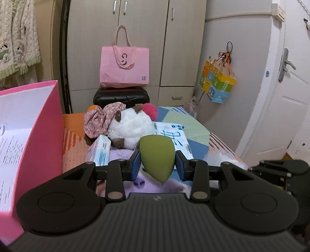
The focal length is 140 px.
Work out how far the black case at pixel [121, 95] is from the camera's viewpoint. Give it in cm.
83.5 centimeters
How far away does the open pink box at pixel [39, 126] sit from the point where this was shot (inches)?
4.7 inches
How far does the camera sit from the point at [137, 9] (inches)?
29.7 inches
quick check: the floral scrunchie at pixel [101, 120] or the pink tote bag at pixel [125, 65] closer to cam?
the floral scrunchie
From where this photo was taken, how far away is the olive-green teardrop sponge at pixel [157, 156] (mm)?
136 millimeters
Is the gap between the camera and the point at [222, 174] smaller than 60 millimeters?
no
